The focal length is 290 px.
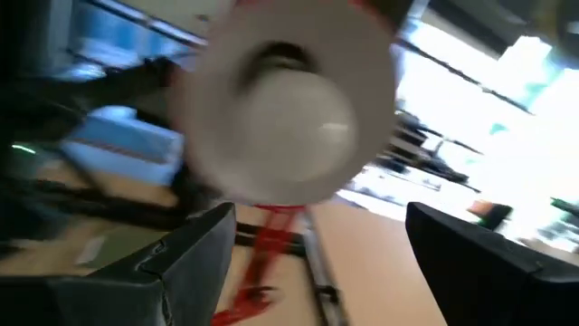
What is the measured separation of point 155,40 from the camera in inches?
98.85

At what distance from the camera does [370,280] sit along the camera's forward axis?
3.002ft

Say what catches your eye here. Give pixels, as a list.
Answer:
- white lightbulb [298, 118]

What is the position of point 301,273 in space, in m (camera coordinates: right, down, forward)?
(0.019, 0.308, 0.823)

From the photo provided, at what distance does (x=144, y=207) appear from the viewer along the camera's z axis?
2.473 feet

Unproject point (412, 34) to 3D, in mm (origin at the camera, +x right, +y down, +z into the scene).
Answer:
(1244, -1357, 3074)

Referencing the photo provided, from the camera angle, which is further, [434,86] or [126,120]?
[434,86]

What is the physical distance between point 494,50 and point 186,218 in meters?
3.767

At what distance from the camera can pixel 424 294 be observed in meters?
0.970

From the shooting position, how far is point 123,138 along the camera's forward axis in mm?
2284

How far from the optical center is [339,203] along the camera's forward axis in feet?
4.150

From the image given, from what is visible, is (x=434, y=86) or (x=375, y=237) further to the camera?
(x=434, y=86)

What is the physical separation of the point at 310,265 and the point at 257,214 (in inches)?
9.40

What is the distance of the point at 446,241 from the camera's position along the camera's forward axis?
0.265 feet

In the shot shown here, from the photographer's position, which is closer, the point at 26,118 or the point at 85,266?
the point at 26,118

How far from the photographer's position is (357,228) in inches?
45.37

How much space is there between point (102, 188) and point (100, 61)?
2.594 meters

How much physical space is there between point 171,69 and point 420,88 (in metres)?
3.339
